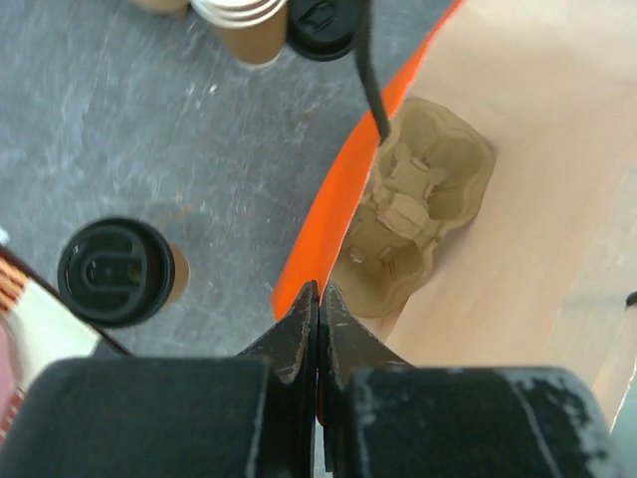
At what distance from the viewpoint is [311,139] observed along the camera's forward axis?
411mm

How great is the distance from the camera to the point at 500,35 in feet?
0.81

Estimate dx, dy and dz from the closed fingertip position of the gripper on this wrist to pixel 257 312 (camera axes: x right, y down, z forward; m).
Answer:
(-0.065, 0.053, 0.242)

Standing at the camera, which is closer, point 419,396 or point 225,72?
point 419,396

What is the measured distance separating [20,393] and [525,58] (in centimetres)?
51.9

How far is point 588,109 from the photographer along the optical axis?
0.825ft

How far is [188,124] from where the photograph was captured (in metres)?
0.41

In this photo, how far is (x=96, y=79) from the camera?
16.35 inches

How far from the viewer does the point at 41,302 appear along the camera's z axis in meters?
0.38

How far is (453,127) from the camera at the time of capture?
1.070 ft

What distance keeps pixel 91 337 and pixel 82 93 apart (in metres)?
0.26

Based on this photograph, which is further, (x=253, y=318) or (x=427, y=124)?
(x=253, y=318)

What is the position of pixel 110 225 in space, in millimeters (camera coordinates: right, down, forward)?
(-163, -11, 296)

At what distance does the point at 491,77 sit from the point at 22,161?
0.46m

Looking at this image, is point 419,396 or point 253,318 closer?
point 419,396

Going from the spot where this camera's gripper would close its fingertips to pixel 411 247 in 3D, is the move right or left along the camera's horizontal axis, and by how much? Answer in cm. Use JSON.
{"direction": "right", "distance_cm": 7.5}

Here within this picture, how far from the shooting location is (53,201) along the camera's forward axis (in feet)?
1.31

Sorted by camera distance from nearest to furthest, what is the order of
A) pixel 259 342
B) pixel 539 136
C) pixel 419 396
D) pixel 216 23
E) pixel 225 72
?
1. pixel 419 396
2. pixel 259 342
3. pixel 539 136
4. pixel 216 23
5. pixel 225 72

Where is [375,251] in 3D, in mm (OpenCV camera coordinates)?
(45, 10, 346)

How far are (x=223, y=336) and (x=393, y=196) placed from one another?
0.707ft

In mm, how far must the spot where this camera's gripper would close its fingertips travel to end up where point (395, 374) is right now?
117

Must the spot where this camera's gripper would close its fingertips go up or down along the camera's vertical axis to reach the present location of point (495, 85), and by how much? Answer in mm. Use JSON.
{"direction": "up", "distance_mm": 132}

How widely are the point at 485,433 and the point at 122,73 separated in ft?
1.61

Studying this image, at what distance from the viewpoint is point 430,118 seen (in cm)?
32.8

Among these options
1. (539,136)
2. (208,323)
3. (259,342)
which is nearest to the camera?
(259,342)

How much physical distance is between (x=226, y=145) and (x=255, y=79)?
0.08m

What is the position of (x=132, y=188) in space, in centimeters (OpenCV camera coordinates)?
(-19.9, -5.4, 40.3)
